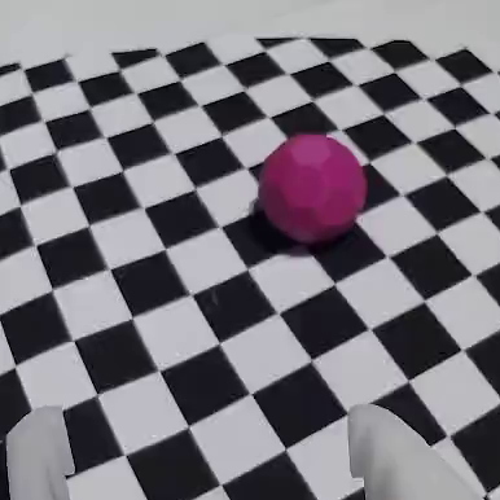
With columns numbered from the right edge, is the column shift that would bring the checkered cloth near (49, 238) to the centre positive or negative?
A: negative B: positive
A
For a grab at the centre of this view, which way should the robot correct to get the checkered cloth near (49, 238), right or left?
A: right B: left
B
